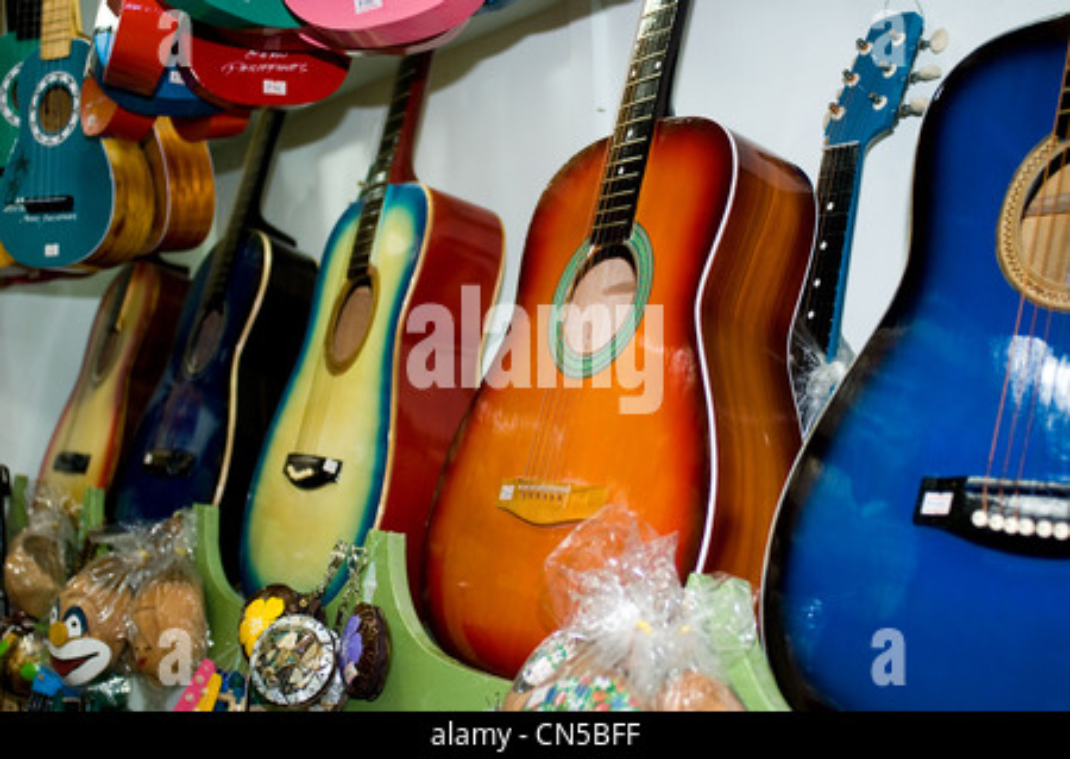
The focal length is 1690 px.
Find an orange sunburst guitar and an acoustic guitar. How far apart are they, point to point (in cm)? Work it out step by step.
Orange sunburst guitar: pixel (115, 377), depth: about 258.8 cm
Acoustic guitar: pixel (376, 367), depth: about 200.9 cm
Gap across the image: about 45.6 cm
Depth gap = 258.8 - 200.9 = 57.9 cm
Total distance = sqrt(gap across the image^2 + depth gap^2) = sqrt(45.6^2 + 57.9^2) = 73.7 cm
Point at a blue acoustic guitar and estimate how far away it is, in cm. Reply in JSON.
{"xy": [224, 367], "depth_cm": 229.7}
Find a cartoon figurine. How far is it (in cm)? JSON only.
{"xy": [91, 622], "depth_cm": 199.9}
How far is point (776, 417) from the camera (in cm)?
168.3
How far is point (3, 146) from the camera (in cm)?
245.8
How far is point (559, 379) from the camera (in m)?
1.765
